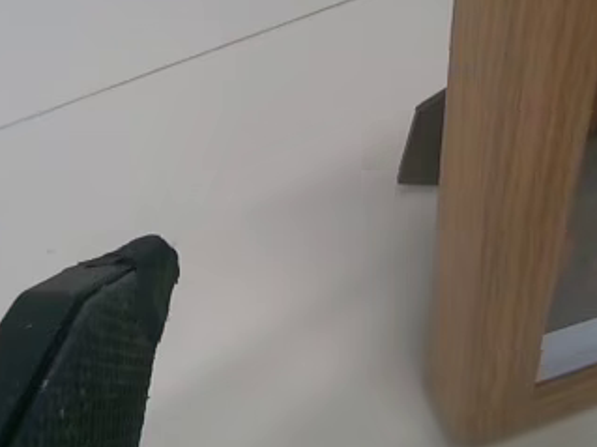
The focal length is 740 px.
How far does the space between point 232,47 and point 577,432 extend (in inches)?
7.03

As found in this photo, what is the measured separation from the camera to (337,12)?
0.287 metres

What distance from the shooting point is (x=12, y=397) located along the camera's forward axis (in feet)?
0.215

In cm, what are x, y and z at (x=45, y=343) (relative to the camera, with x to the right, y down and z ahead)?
(-2.3, 1.1, 7.1)

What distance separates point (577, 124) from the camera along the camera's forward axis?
0.117 metres

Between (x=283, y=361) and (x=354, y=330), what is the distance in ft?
0.069

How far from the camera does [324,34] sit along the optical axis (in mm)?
279

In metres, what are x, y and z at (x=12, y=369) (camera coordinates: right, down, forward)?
(-0.025, 0.013, 0.068)

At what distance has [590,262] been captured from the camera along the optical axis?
0.496 ft

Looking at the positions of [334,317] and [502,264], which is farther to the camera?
[334,317]

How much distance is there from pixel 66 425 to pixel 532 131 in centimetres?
8.2

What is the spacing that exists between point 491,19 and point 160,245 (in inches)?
2.36

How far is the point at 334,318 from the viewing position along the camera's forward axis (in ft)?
0.660

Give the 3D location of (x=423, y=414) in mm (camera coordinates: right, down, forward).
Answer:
(31, 48, 184)

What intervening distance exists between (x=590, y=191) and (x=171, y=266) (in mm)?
81

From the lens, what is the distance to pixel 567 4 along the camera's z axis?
4.10 inches

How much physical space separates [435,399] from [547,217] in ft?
0.227

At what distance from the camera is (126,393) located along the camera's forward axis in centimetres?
8.7

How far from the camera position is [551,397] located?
16.9 cm
